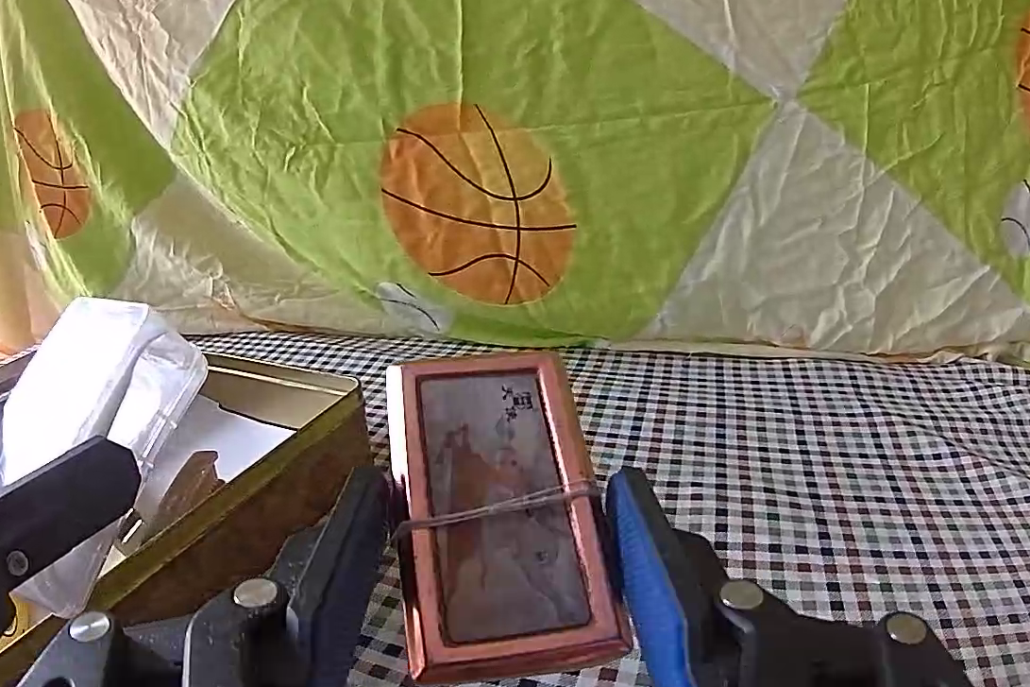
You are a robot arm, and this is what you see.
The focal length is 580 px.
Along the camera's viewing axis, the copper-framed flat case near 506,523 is 0.109 m out.
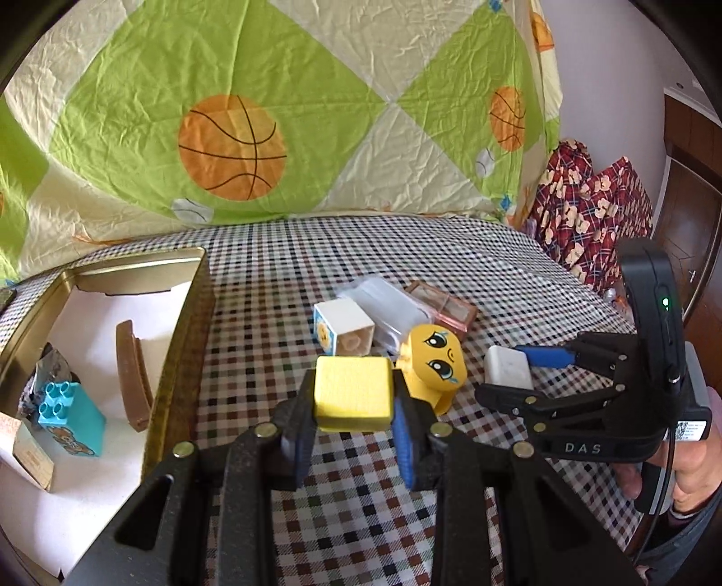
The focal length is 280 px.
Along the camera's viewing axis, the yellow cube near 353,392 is 0.100 m out.
